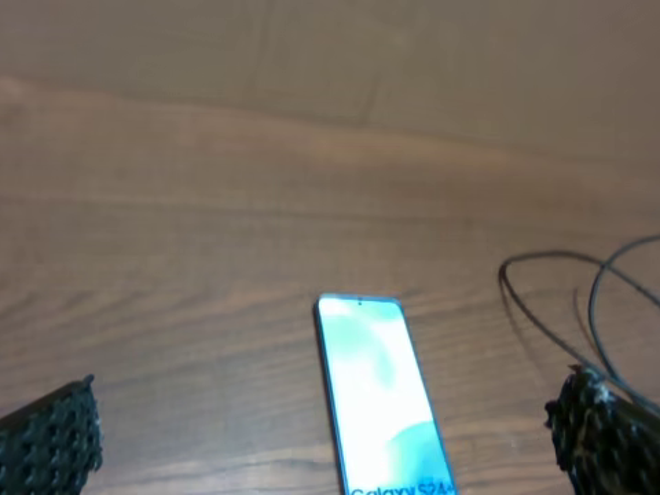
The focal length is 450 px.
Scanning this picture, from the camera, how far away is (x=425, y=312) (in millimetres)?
389

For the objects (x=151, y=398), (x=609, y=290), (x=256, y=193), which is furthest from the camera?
(x=609, y=290)

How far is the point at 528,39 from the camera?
1.747ft

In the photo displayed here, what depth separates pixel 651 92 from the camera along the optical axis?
26.00 inches

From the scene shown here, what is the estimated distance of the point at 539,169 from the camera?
64.1cm

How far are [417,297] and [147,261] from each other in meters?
0.227

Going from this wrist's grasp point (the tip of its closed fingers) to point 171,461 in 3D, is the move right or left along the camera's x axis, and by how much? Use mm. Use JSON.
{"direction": "left", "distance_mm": 86}

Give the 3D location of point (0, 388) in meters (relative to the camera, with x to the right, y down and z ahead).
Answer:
(-0.186, 0.080, 0.244)

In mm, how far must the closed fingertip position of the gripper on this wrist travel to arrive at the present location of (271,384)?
216

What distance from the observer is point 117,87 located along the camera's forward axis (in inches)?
17.34

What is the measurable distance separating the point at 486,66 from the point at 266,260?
1.239ft

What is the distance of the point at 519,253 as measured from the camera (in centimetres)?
49.1

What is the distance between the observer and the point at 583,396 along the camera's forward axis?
0.088m

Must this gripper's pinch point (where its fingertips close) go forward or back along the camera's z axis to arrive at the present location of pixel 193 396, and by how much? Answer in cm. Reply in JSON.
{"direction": "forward", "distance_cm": 18.2}

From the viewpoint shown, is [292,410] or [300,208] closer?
[292,410]

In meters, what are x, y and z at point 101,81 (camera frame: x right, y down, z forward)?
(-0.226, -0.164, 0.431)

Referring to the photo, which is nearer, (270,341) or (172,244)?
(270,341)

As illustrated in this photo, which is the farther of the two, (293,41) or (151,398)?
(293,41)

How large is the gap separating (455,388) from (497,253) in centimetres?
18.4

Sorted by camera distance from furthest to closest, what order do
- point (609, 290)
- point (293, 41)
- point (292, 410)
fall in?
point (609, 290)
point (293, 41)
point (292, 410)

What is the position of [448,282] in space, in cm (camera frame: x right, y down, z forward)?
(11.1, 3.3, 42.5)

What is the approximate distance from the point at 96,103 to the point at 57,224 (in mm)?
163

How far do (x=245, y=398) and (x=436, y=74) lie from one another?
1.411ft

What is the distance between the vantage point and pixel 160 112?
17.71 inches

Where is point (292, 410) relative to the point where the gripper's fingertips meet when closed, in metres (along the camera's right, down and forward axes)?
(-0.021, 0.073, 0.198)

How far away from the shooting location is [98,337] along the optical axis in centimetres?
28.1

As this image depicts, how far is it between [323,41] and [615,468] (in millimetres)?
464
